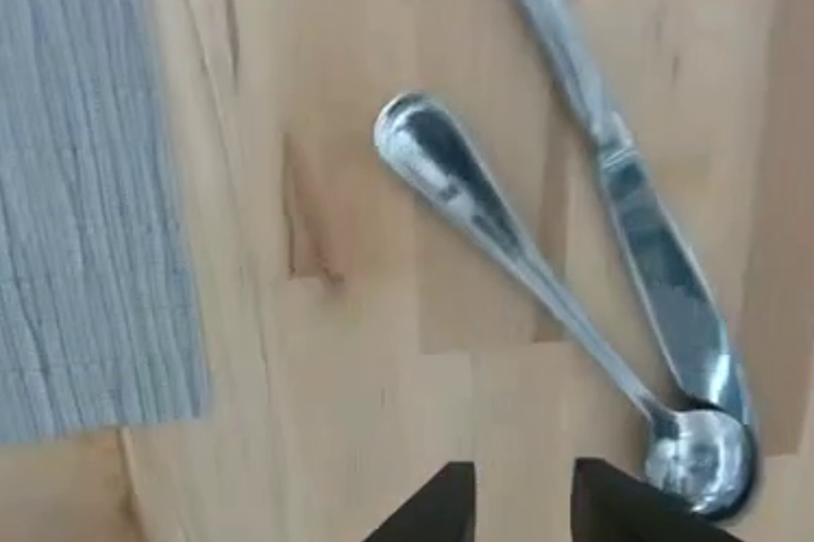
1. gripper moves left: farther from the spoon seen at (547, 299)?
[A] Yes [B] No
A
2. The knife seen at (625, 179) needs to end up where the spoon seen at (547, 299) is; how far left/right, up/down and forward/back should it go by the camera's axes?
[A] left 2.1 centimeters, then up 3.3 centimeters, then forward 0.9 centimeters [B] left 2.1 centimeters, then down 3.3 centimeters, then forward 0.9 centimeters [C] right 2.1 centimeters, then down 3.3 centimeters, then forward 0.9 centimeters [D] right 2.1 centimeters, then up 3.3 centimeters, then forward 0.9 centimeters
B
